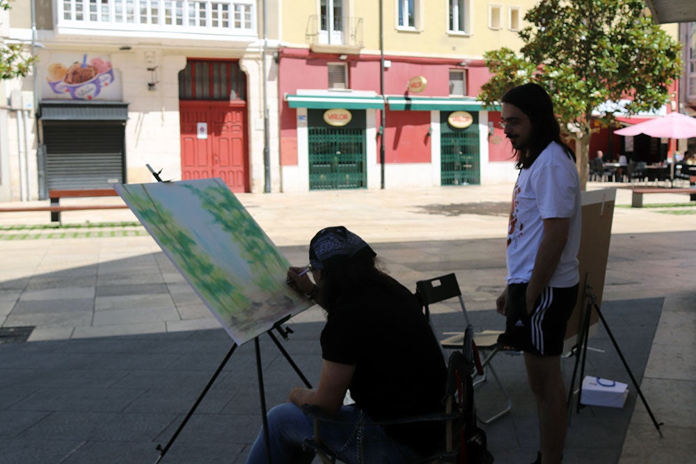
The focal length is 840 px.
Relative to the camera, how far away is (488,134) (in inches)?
1309

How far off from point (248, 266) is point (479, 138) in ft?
98.7

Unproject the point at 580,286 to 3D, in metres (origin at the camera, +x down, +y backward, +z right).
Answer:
(0.28, -4.41, 1.22)

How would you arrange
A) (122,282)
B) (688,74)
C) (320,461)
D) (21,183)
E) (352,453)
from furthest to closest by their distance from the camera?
(688,74), (21,183), (122,282), (320,461), (352,453)

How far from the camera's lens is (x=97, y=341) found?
730 centimetres

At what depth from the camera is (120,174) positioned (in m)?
27.9

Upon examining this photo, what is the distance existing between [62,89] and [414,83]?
41.0 feet

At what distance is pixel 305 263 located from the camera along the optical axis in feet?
38.2

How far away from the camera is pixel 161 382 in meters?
5.84

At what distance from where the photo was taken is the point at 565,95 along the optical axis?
17.7 m

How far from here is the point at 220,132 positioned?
29.2 metres

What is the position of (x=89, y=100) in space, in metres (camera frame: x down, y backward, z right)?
(-4.20, -26.89, -8.25)

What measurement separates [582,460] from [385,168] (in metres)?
27.4

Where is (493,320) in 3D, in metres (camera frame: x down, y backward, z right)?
(0.80, -7.64, 1.32)

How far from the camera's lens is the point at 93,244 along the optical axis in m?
14.1

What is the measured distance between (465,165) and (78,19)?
1527cm

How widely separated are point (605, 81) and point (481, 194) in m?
8.75

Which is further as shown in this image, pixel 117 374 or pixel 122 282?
pixel 122 282

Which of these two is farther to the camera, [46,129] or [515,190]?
[46,129]

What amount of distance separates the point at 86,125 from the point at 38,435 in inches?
942

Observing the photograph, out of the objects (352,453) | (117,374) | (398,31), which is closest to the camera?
(352,453)

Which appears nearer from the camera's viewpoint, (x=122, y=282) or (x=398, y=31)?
(x=122, y=282)

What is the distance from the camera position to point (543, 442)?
12.2ft
